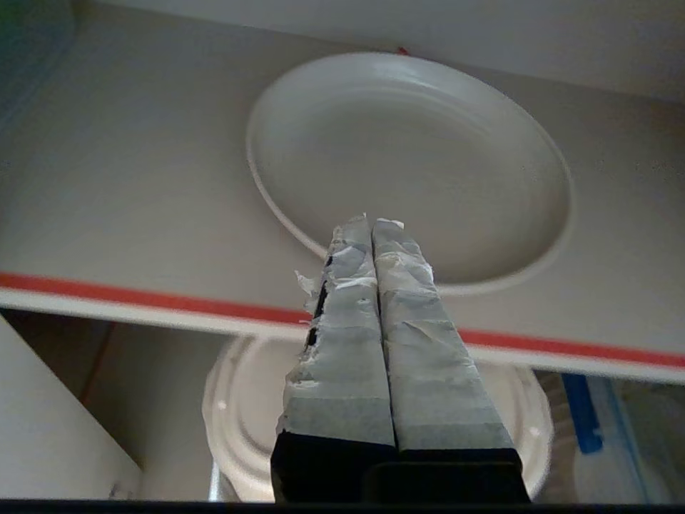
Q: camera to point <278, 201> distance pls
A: Roughly 249 mm.
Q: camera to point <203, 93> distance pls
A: Roughly 305 mm.
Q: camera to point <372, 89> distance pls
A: Roughly 324 mm.
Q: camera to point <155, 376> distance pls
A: Roughly 575 mm.
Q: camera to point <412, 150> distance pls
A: Roughly 300 mm.
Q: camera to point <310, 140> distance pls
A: Roughly 286 mm.
